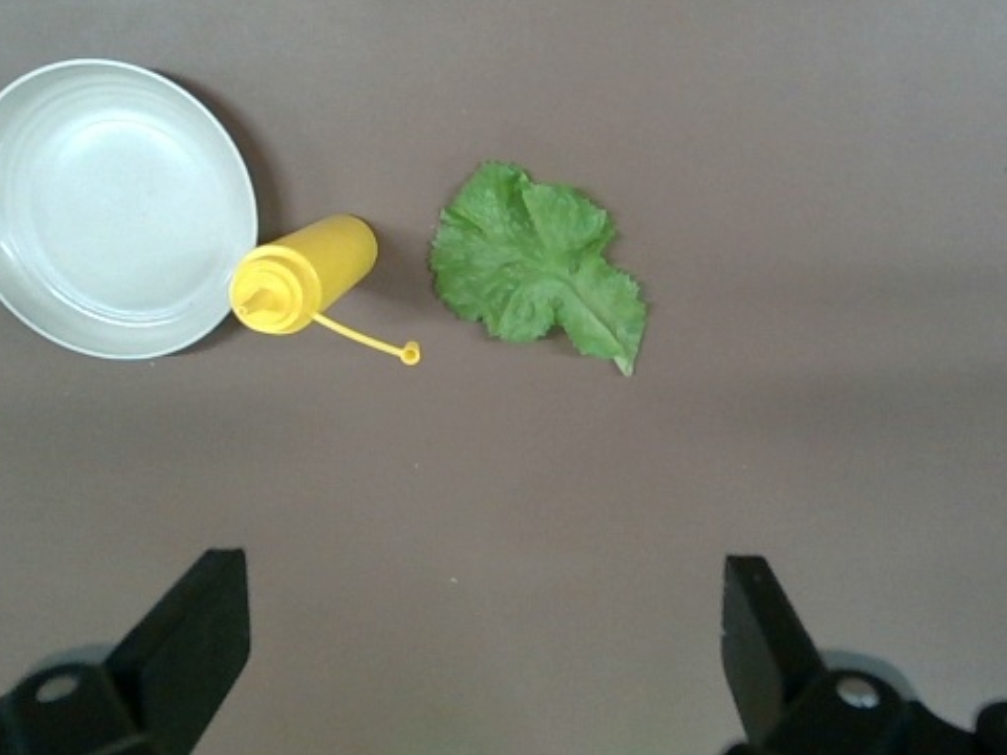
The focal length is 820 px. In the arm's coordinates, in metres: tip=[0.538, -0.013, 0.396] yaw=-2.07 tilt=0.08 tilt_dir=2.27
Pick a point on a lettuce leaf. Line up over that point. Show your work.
Lettuce leaf: at (521, 265)
Where the gripper would land: (541, 258)
Offset right in the picture ≈ -0.014 m
Offset up in the picture ≈ -0.004 m
Picture right, in the arm's axes = (cos(yaw), sin(yaw)) = (cos(-2.07), sin(-2.07)) = (-0.479, -0.878)
Picture up, in the arm's axes = (-sin(yaw), cos(yaw)) = (0.878, -0.479)
Move = offset right × picture right + offset up × picture up = -0.014 × (-0.479, -0.878) + (-0.004) × (0.878, -0.479) = (0.003, 0.014) m
Target = tip + move = (0.538, -0.013) + (0.003, 0.014) = (0.541, 0.001) m
Length of the move = √(0.003² + 0.014²) = 0.014 m
Lined up already (within 0.02 m)? 0.014 < 0.02, so yes
